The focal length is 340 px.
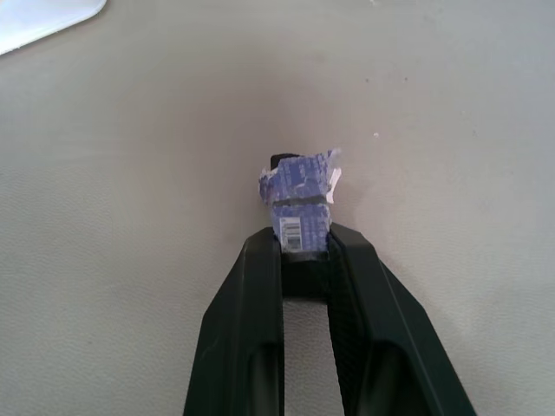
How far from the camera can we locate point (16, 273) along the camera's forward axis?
0.102 m

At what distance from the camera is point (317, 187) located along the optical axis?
92 millimetres

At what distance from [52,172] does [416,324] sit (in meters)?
0.121

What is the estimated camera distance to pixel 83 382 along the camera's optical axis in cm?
8.9

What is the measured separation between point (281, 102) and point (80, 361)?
105mm

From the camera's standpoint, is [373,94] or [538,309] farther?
[373,94]

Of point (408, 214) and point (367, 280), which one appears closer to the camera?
point (367, 280)

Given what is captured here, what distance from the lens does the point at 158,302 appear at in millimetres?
98

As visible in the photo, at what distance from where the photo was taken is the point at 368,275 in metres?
0.068

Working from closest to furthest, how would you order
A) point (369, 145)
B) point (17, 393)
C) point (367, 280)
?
point (367, 280), point (17, 393), point (369, 145)

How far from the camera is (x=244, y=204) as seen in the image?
0.110 m

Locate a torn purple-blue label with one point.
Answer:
[300, 203]

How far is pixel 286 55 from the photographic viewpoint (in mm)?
139

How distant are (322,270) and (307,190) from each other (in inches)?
0.86

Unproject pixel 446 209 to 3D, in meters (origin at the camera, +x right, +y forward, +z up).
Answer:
(0.055, 0.110, -0.001)

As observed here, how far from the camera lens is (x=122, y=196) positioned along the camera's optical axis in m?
0.113

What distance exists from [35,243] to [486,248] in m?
0.140

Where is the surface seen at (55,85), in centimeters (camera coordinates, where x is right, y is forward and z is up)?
(-8.5, 13.3, 4.7)
